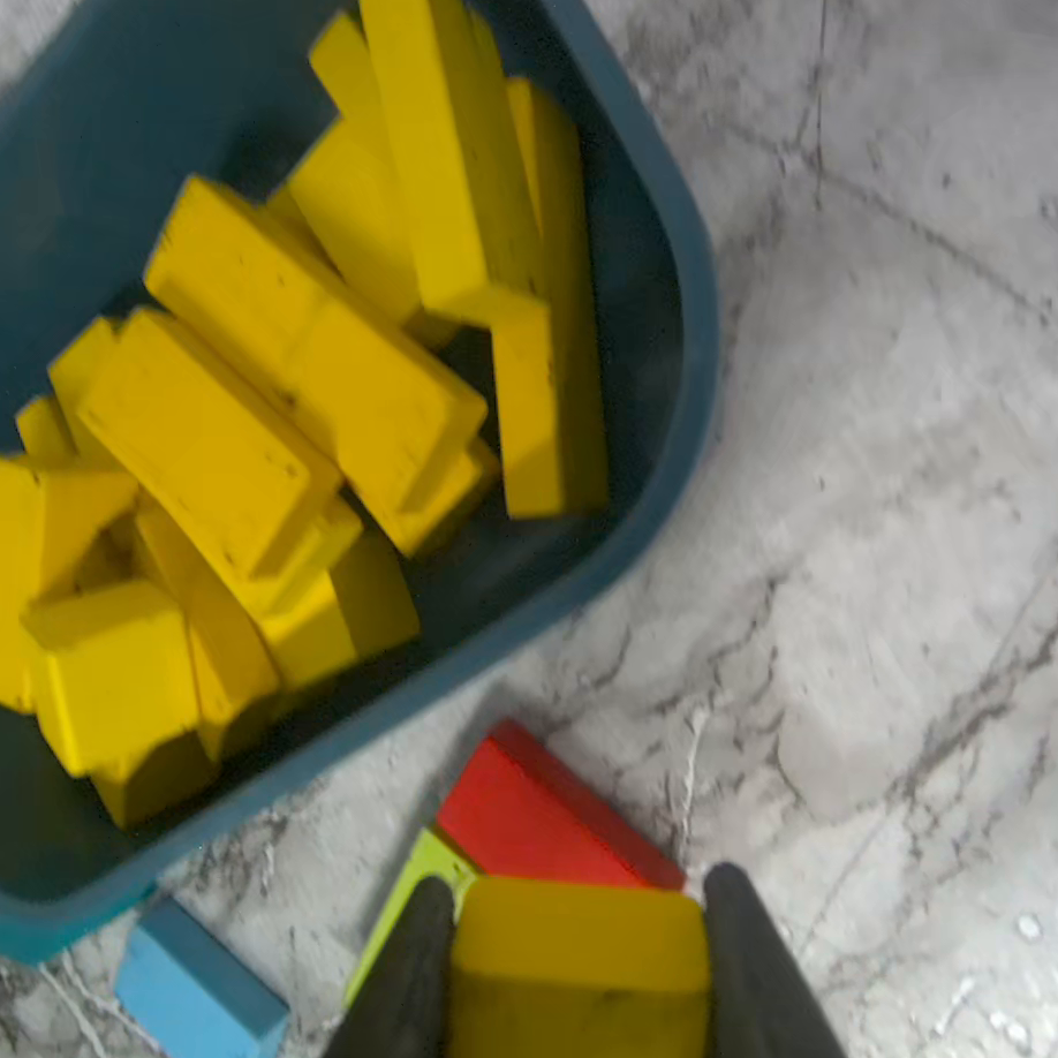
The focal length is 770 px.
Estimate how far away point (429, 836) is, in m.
0.207
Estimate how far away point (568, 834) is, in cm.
19.1
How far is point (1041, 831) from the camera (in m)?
0.167
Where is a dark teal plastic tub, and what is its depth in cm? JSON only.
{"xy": [166, 85], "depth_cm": 19.0}
